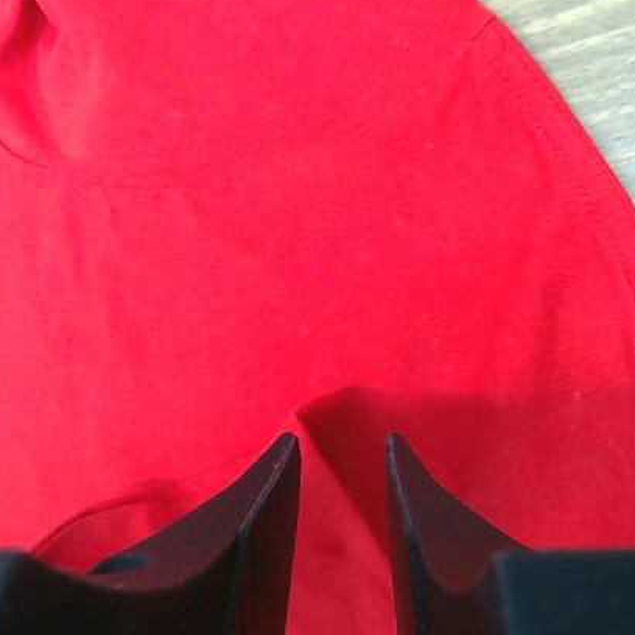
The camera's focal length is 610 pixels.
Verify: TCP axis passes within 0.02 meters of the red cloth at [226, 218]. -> No
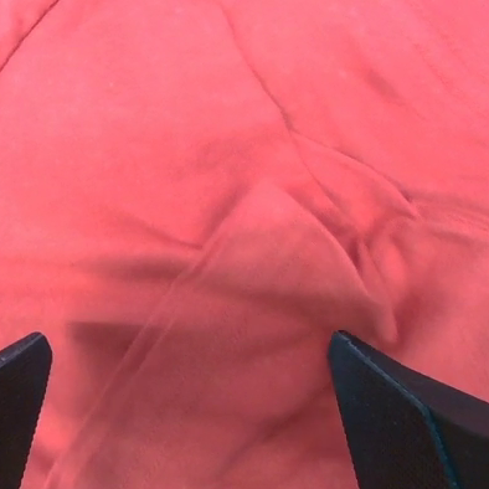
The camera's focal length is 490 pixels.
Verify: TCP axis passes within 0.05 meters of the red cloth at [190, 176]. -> Yes
